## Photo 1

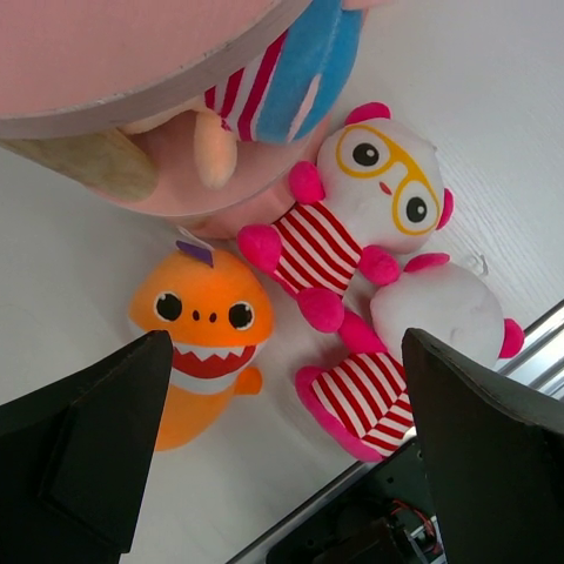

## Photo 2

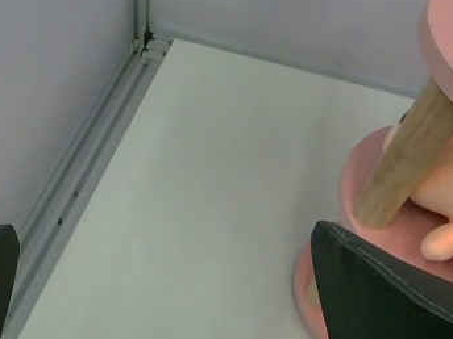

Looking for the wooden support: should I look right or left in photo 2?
right
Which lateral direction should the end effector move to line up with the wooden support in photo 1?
left
